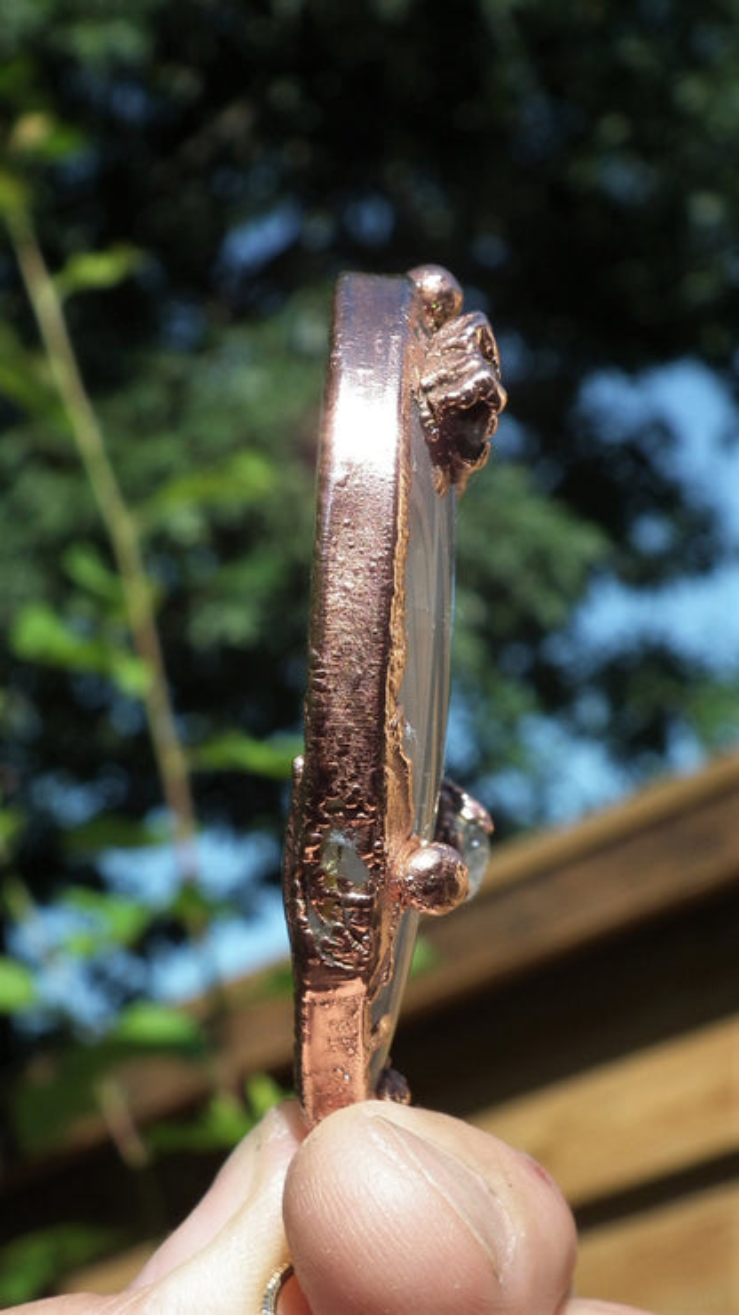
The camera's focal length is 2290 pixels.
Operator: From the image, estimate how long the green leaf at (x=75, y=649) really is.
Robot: Around 45 mm, longest side.
